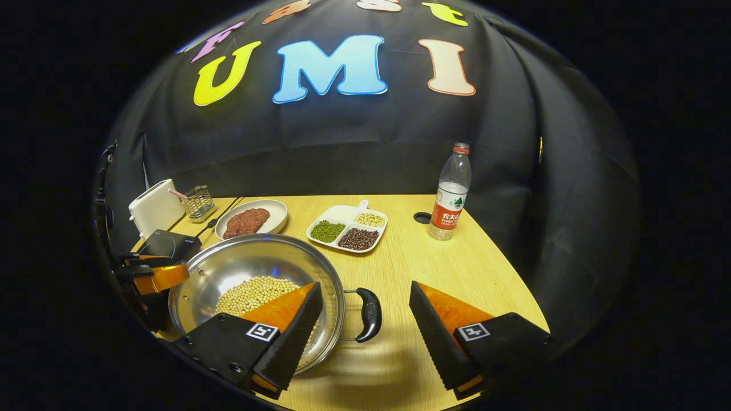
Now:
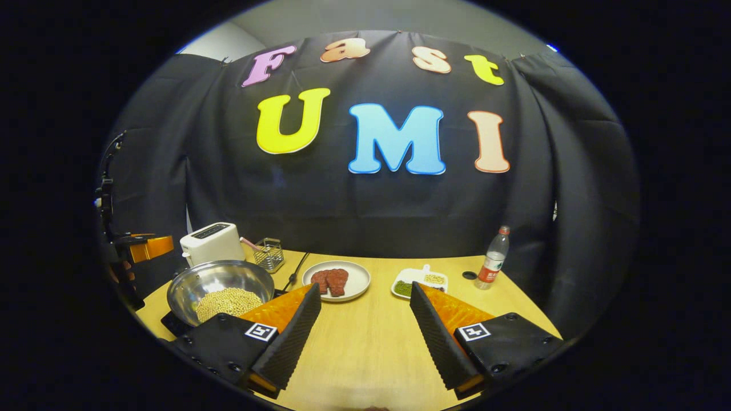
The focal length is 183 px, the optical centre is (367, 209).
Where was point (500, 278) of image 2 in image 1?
[464, 223]
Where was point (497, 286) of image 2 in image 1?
[460, 236]
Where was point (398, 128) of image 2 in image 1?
[328, 55]
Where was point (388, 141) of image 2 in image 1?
[316, 68]
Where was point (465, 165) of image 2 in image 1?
[415, 86]
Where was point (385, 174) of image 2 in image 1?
[314, 100]
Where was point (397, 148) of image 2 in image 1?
[326, 72]
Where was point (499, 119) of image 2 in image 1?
[460, 48]
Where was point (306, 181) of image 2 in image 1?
[235, 122]
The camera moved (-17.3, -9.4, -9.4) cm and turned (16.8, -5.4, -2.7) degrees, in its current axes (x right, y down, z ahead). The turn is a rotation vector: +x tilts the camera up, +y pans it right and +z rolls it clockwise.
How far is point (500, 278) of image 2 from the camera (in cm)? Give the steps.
Match in image 1: (464, 223)
Lens distortion: too large to triangulate
Estimated depth ~ 47.2 cm
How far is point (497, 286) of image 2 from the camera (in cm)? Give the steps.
Match in image 1: (460, 236)
Lens distortion: too large to triangulate
Estimated depth ~ 43.4 cm
